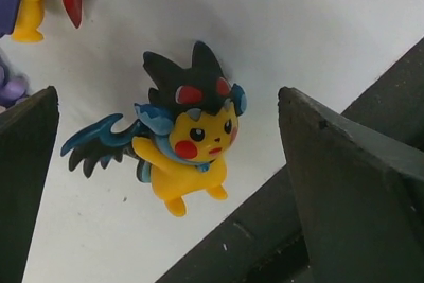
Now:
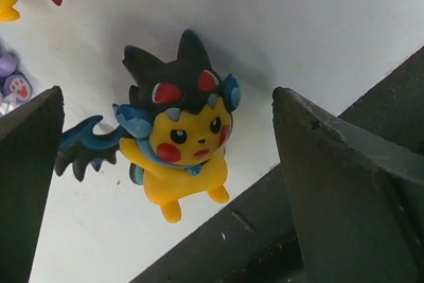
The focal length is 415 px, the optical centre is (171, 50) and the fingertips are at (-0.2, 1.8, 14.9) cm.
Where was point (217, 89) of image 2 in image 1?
[231, 94]
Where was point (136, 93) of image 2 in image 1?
[156, 95]
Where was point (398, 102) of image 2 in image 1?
[382, 106]
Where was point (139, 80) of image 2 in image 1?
[159, 83]
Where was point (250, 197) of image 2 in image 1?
[251, 206]
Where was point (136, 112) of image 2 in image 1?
[159, 111]
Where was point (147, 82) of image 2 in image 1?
[169, 84]
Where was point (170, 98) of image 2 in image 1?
[191, 99]
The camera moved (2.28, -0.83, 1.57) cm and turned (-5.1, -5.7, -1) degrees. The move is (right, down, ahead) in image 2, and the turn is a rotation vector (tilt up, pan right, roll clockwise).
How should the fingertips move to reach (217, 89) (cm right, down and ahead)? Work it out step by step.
Same point in image 1: (231, 94)
Lens distortion: small
Corrected for the turn = (231, 94) rotated by (5.1, 5.7, 1) degrees = (273, 59)
Shift in x = 273 - 217 = 56 px
Pixels from centre = 273 - 171 = 102 px
Depth = (focal length * move right - pixels from centre * move ahead) / shift = (415 * 2.28 - 102 * 1.57) / 56 = (946.2 - 160.14) / 56 = 786.06 / 56 = 14.0 cm
Right of the camera = (x - centre x) * depth / focal length = (217 - 171) * 14.0 / 415 = 1.6 cm
Down from the camera = (y - centre y) * depth / focal length = (89 - 50) * 14.0 / 415 = 1.3 cm
Offset = (right, down, depth) - fingertips = (1.6, 1.3, 14.0) - (-0.2, 1.8, 14.9) = (1.8, -0.5, -0.9) cm
Between the fingers? yes
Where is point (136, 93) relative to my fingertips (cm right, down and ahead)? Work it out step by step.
Same point in image 1: (156, 95)
Lens distortion: small
Corrected for the turn = (156, 95) rotated by (5.1, 5.7, 1) degrees = (197, 58)
Shift in x = 197 - 136 = 61 px
Pixels from centre = 197 - 171 = 26 px
Depth = (focal length * move right - pixels from centre * move ahead) / shift = (415 * 2.28 - 26 * 1.57) / 61 = (946.2 - 40.82) / 61 = 905.38 / 61 = 14.8 cm
Right of the camera = (x - centre x) * depth / focal length = (136 - 171) * 14.8 / 415 = -1.2 cm
Down from the camera = (y - centre y) * depth / focal length = (93 - 50) * 14.8 / 415 = 1.5 cm
Offset = (right, down, depth) - fingertips = (-1.2, 1.5, 14.8) - (-0.2, 1.8, 14.9) = (-1.0, -0.3, -0.1) cm
Between the fingers? yes
